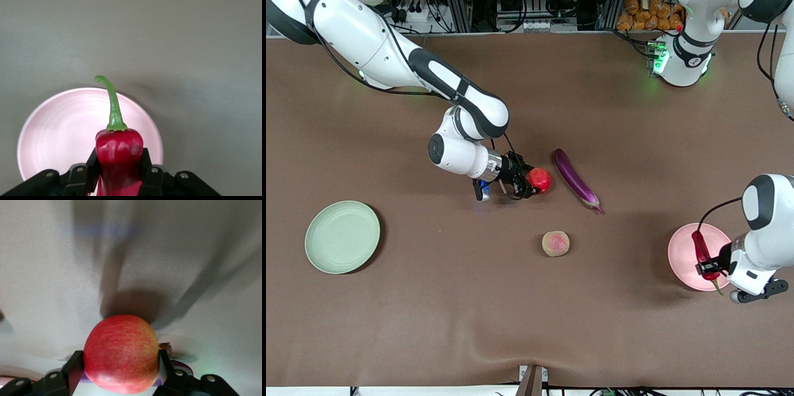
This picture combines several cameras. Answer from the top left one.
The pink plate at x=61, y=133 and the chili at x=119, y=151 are 15 cm apart.
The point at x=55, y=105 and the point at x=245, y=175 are 33 cm apart.
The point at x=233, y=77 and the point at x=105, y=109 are 20 cm apart.
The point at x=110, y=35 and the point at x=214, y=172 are 27 cm apart.
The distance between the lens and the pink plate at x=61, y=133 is 24 cm.
